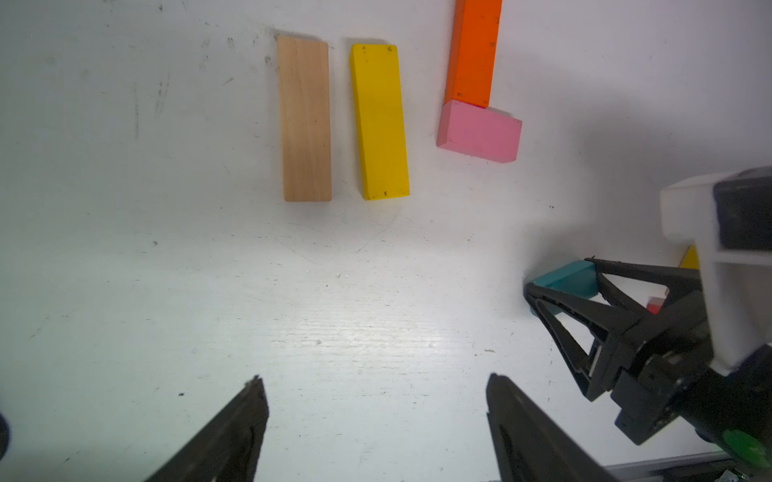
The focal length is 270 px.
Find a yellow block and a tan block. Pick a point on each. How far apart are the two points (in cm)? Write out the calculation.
Yellow block: pixel (379, 120), depth ≈ 17.3 cm
Tan block: pixel (306, 119), depth ≈ 16.6 cm
Offset in the image plane ≈ 4.5 cm
Depth offset = 17.3 - 16.6 = 0.7 cm
Total distance = sqrt(offset in the image plane^2 + depth offset^2) = sqrt(4.5^2 + 0.7^2) = 4.6 cm
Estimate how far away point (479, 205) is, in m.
0.21
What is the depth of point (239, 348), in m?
0.18
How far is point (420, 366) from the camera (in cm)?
21.2
